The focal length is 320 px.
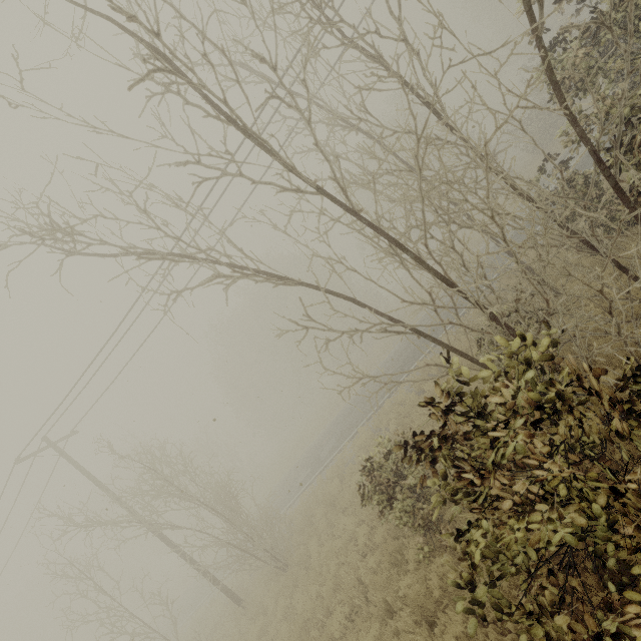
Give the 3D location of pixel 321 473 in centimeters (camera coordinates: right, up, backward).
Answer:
(3, -914, -1919)

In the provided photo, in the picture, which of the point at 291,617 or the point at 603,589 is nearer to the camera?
the point at 603,589

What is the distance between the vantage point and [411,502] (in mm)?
6996

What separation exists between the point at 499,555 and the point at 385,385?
3899mm

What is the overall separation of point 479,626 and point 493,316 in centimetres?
524

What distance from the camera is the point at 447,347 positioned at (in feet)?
19.7

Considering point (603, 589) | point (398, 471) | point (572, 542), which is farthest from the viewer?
point (398, 471)

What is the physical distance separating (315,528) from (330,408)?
17185 millimetres

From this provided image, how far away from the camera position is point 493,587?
3410 millimetres

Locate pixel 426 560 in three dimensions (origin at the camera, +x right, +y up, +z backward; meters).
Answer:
(2.20, -5.00, -6.68)

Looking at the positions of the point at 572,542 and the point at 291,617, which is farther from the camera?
the point at 291,617

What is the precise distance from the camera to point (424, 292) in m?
28.5

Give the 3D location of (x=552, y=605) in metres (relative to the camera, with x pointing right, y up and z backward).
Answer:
(2.15, -2.64, -2.97)

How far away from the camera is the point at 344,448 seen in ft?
60.7

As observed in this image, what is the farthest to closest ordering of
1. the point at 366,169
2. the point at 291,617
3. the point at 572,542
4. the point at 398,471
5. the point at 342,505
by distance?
the point at 342,505
the point at 291,617
the point at 366,169
the point at 398,471
the point at 572,542

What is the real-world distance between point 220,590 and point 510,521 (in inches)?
642

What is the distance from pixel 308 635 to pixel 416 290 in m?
30.1

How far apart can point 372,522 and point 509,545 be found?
28.7 feet

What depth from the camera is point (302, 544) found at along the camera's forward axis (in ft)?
43.8

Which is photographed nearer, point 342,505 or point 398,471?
point 398,471
